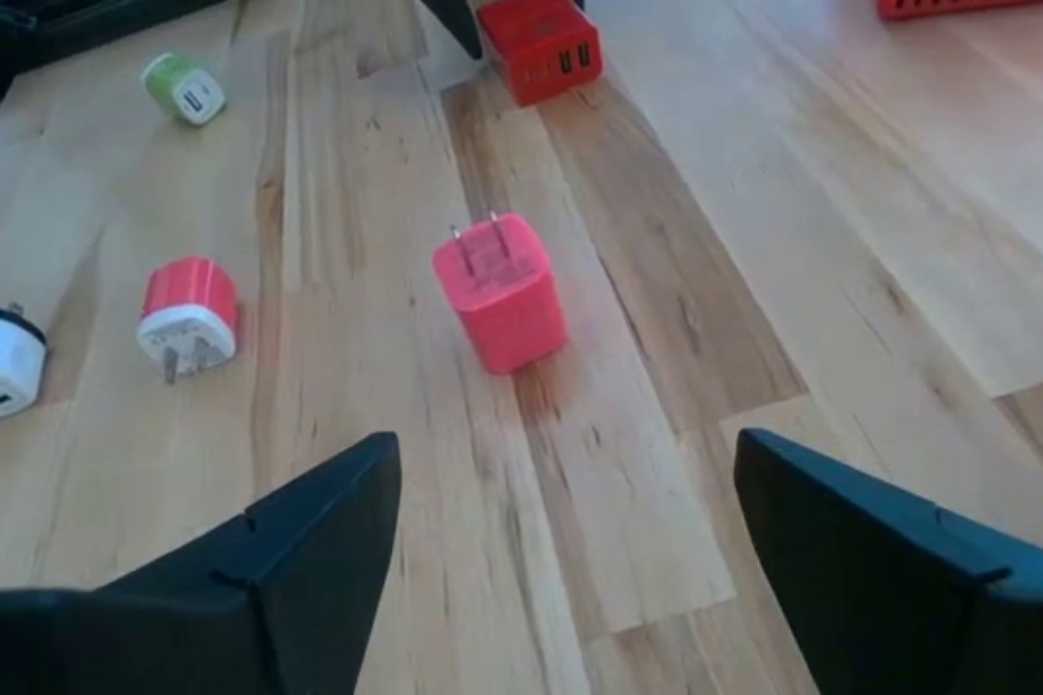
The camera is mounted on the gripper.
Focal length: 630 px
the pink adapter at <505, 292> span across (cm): 3.2
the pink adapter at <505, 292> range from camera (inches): 7.6
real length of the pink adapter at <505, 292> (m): 0.050
